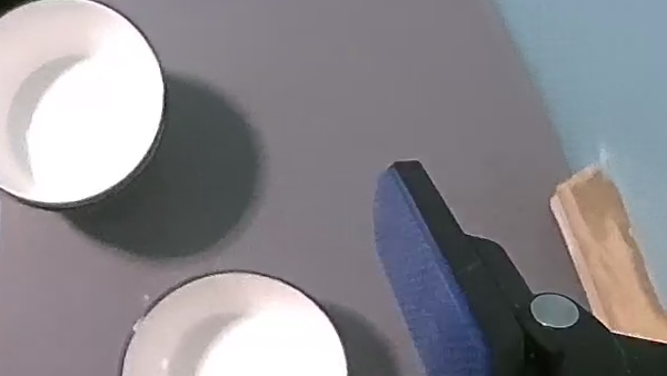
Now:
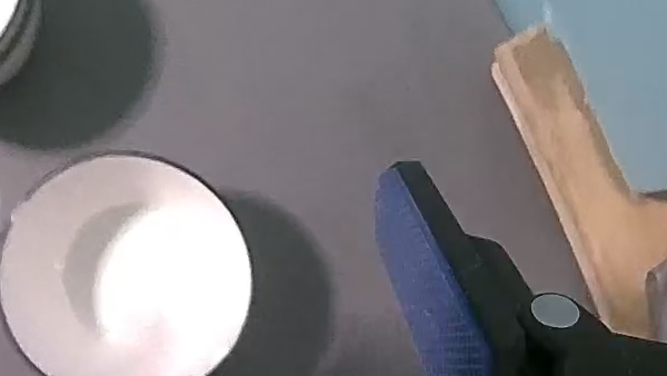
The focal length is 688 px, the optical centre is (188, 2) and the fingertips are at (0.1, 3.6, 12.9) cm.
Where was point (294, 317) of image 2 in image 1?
out of view
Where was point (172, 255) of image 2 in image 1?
[271, 355]
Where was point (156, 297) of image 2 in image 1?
out of view
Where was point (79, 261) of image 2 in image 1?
[183, 361]
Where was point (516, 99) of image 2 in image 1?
[572, 230]
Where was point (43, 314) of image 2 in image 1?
out of view
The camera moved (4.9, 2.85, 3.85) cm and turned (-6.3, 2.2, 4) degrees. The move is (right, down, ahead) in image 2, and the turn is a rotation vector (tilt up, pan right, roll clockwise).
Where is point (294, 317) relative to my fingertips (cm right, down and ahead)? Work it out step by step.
Match in image 1: out of view, so can't triangulate
Estimated depth ≈ 30.5 cm
Right of the camera ≈ 5.1 cm
Down from the camera ≈ 15.2 cm
Offset = (right, down, depth) − fingertips = (5.1, 15.2, 30.5) − (0.1, 3.6, 12.9) = (5.0, 11.6, 17.6) cm
Is that point where the fingertips would close? no
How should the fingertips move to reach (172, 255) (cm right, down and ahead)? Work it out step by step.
Match in image 1: (271, 355)
Lens distortion: too large to triangulate
Estimated depth ≈ 30.4 cm
Right of the camera ≈ -0.7 cm
Down from the camera ≈ 11.7 cm
Offset = (right, down, depth) − fingertips = (-0.7, 11.7, 30.4) − (0.1, 3.6, 12.9) = (-0.8, 8.1, 17.5) cm
Is that point where the fingertips would close? no
